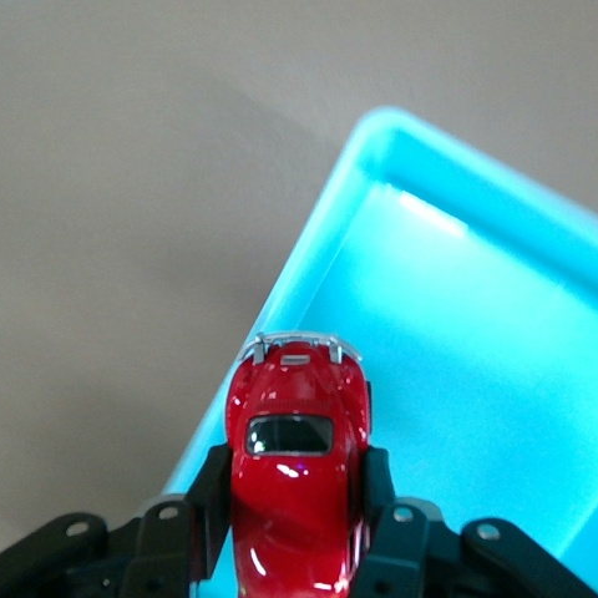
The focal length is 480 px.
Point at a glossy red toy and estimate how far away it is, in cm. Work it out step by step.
Pixel: (298, 414)
Opposite edges: (232, 465), (359, 465)
Size in the image = 359 - 232 = 127 px
True size ≈ 3.7 cm
Distance from the camera = focal length · true size / size in the image = 480 · 3.7 / 127 = 14.0 cm
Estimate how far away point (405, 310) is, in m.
0.29
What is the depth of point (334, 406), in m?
0.14
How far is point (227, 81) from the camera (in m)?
0.28
